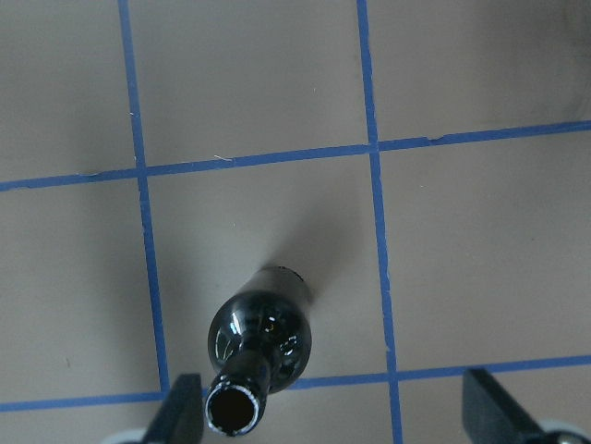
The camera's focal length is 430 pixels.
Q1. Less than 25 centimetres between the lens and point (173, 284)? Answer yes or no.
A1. No

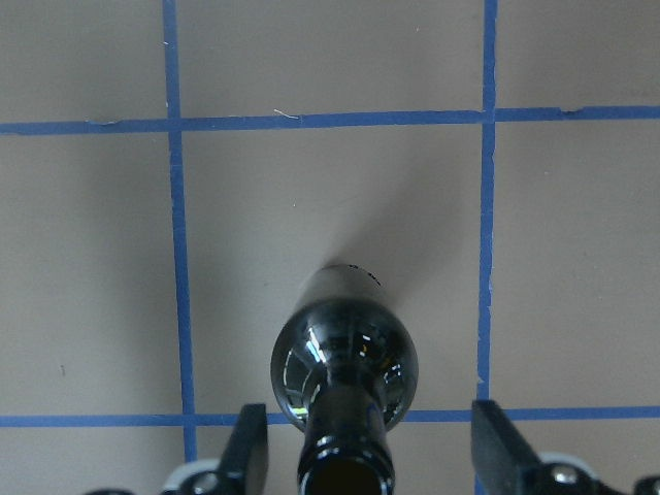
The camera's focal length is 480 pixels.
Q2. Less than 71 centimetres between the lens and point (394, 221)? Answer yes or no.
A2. Yes

